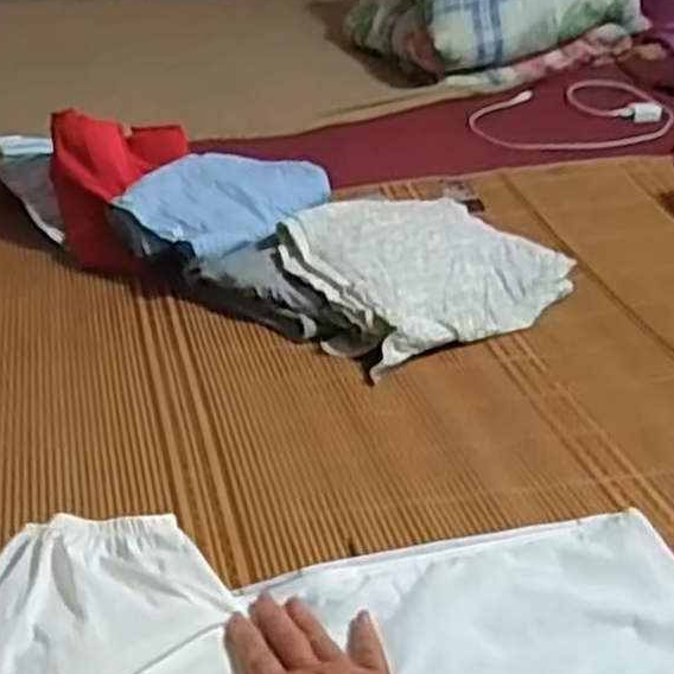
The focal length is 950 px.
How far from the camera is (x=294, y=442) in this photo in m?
0.830

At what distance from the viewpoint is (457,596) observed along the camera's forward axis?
672 millimetres

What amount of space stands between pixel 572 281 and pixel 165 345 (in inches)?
18.28

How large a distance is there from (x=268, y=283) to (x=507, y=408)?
28.3 cm

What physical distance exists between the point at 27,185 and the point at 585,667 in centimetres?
82.0

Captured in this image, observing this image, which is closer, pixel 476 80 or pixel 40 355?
pixel 40 355

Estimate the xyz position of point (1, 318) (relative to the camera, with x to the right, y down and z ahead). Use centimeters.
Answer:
(-35.4, -2.0, 98.3)

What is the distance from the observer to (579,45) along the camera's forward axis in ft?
5.504

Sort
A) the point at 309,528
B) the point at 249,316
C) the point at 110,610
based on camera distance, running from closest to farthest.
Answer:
the point at 110,610
the point at 309,528
the point at 249,316

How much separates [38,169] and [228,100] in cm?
45.5

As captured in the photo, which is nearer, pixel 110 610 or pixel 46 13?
pixel 110 610

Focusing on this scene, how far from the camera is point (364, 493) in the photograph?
0.779 metres

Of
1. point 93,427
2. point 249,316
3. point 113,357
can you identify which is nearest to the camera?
point 93,427

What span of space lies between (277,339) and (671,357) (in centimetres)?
40.3

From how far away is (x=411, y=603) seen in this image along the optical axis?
66.1cm

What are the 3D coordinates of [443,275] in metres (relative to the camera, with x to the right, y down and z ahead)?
(0.116, -0.066, 1.056)

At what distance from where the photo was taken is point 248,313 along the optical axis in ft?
3.342

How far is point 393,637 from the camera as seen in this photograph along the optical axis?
630 mm

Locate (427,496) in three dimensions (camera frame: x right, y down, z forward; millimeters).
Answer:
(75, 132, 783)

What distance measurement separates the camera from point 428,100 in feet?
5.281

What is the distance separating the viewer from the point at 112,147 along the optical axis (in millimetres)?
1096

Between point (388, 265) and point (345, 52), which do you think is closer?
point (388, 265)

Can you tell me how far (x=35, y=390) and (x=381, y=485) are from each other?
0.336 meters
